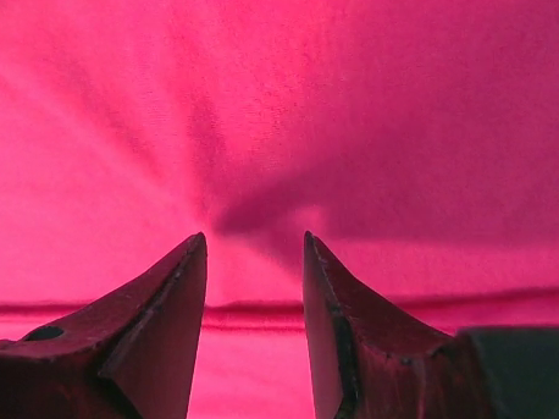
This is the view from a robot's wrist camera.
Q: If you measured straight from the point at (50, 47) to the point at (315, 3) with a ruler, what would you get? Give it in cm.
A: Just about 8 cm.
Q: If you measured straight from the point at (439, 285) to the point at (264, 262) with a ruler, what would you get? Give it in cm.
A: Just about 6 cm.
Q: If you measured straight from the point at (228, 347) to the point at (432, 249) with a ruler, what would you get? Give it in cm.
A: Just about 10 cm.
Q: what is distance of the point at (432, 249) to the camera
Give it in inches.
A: 6 in from the camera.
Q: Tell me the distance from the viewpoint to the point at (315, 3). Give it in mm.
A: That's 116 mm.
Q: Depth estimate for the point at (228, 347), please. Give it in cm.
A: It's 20 cm away.
